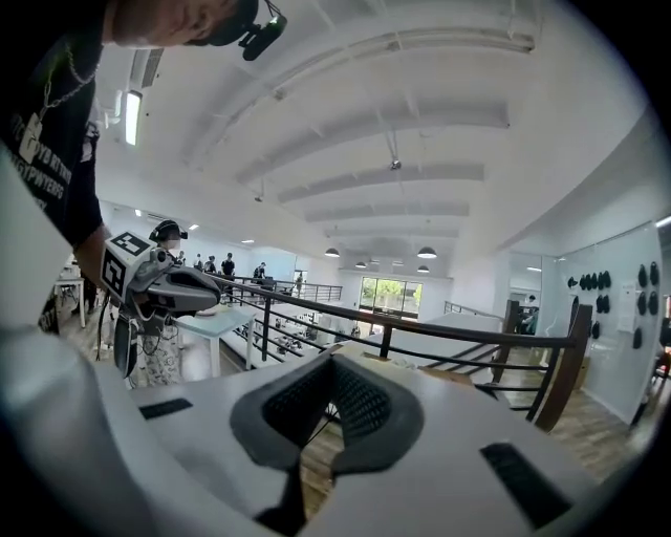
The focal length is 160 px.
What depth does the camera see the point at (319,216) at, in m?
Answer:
About 5.506 m from the camera.
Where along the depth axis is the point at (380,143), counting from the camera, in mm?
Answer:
Looks like 2320 mm.
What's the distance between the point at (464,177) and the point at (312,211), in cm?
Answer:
~457.8 cm
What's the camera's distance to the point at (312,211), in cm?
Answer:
Roughly 541.6 cm from the viewpoint.
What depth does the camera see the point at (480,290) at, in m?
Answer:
Looks like 2.962 m.
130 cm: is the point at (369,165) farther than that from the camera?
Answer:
Yes.
